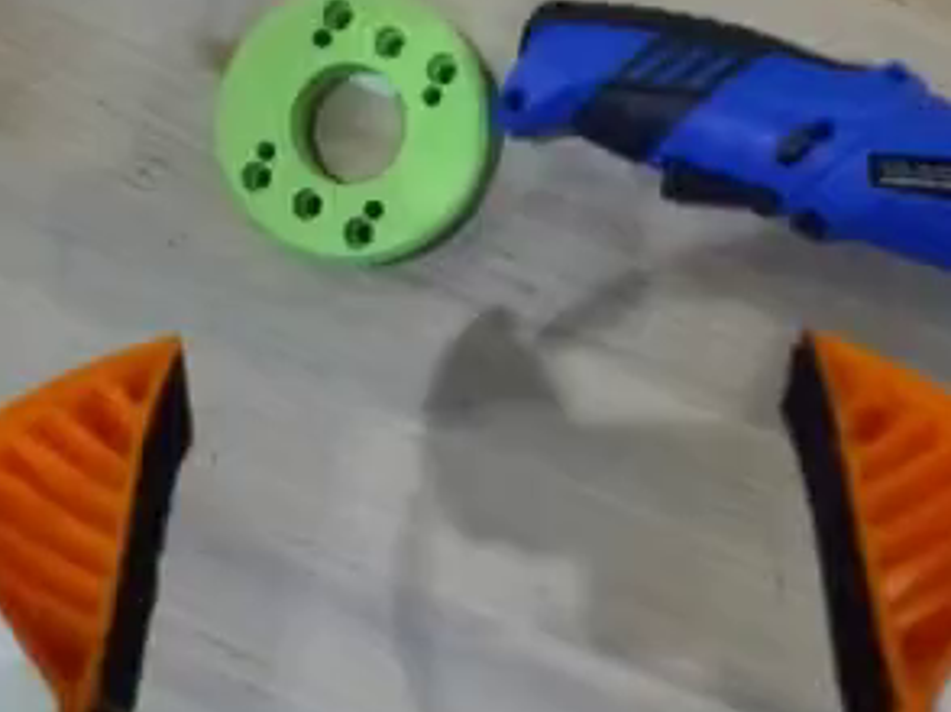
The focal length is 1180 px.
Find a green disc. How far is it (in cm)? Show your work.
Location: (341, 33)
Edge pixels: (218, 124), (486, 124)
Span in pixels = 486 - 218 = 268 px
Real span ≈ 8.7 cm
Distance from the camera = focal length · real span / span in pixels = 1180 · 8.7 / 268 = 38.3 cm
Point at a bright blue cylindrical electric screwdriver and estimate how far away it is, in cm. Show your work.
Location: (787, 134)
Edge pixels: (878, 245), (921, 82)
Span in pixels = √((921 - 878)² + (245 - 82)²) = 169 px
Real span ≈ 4.8 cm
Distance from the camera = focal length · real span / span in pixels = 1180 · 4.8 / 169 = 33.5 cm
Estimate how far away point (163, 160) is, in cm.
40.6
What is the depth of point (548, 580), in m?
0.388
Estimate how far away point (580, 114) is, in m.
0.349
